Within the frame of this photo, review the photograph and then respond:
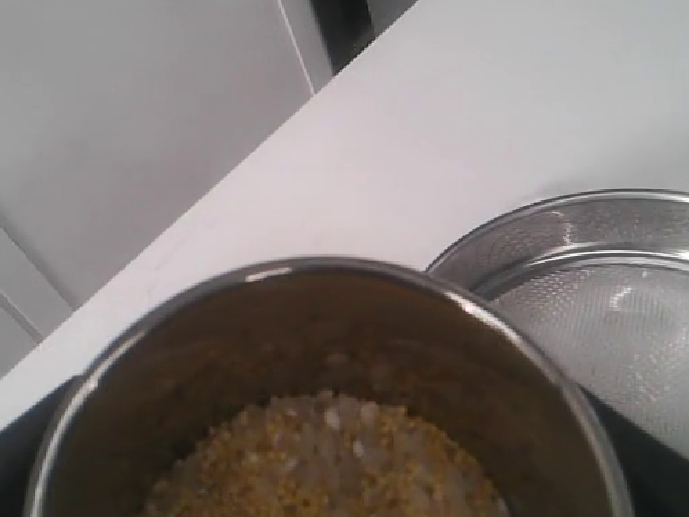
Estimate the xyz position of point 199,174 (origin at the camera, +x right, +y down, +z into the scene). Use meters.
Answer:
(-0.237, -0.137, 1.101)

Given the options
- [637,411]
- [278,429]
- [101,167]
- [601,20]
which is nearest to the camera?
[278,429]

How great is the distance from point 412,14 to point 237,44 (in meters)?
0.480

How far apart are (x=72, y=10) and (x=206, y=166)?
12.76 inches

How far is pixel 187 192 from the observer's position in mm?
1094

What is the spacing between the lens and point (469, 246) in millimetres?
365

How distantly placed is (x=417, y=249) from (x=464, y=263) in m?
0.081

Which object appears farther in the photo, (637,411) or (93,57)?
(93,57)

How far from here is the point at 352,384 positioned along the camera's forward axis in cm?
10.8

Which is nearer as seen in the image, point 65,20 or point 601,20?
point 601,20

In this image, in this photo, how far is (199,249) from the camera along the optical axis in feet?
1.687

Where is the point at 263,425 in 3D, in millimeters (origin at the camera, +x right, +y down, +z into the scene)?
(-12, 24, 99)

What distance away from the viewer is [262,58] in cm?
111.3

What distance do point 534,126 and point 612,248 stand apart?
145 millimetres

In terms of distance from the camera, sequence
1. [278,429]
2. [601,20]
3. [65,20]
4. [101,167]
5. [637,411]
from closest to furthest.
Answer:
[278,429], [637,411], [601,20], [65,20], [101,167]

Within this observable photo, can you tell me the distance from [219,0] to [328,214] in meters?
0.654

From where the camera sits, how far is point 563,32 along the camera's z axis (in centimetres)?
56.3

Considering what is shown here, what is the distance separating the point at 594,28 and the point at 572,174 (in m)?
0.173

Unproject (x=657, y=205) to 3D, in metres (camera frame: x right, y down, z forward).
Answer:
(0.158, -0.027, 0.356)

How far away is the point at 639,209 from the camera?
0.362m

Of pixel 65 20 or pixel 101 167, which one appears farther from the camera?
pixel 101 167

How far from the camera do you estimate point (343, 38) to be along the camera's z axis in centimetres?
123.8

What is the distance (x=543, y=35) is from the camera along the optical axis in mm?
568
